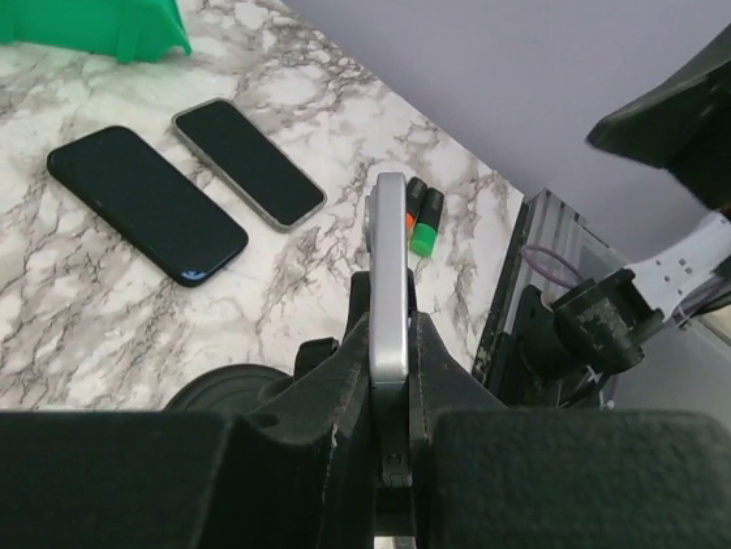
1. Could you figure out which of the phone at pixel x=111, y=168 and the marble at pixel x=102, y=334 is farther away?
The phone
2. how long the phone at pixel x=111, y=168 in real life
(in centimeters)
15.2 cm
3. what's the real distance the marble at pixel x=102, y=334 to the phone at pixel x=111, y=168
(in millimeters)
140 mm
